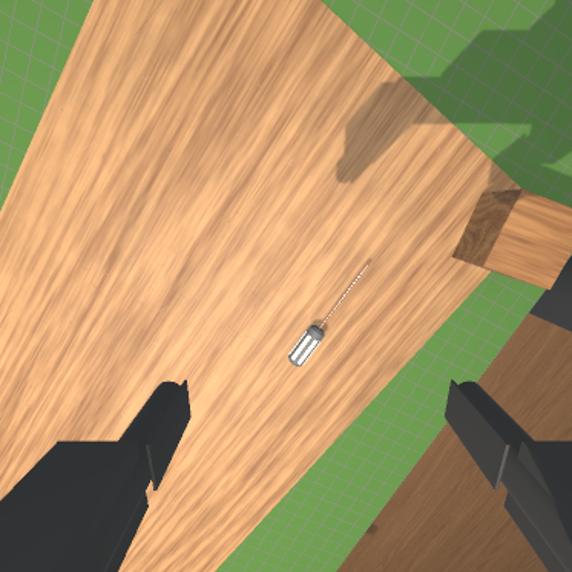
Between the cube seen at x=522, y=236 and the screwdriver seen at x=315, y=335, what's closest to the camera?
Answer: Comparing the cube seen at x=522, y=236 with the screwdriver seen at x=315, y=335, the nearer to the camera is the cube.
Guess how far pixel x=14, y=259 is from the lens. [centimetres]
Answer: From the lens, pixel x=14, y=259 is about 36.0 centimetres away.
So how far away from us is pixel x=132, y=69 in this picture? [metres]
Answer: The depth of pixel x=132, y=69 is 0.325 metres.
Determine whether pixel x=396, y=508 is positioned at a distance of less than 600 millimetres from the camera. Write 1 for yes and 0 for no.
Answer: 0
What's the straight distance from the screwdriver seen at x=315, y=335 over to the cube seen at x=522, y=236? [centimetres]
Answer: The screwdriver seen at x=315, y=335 and the cube seen at x=522, y=236 sit about 19.4 centimetres from each other.
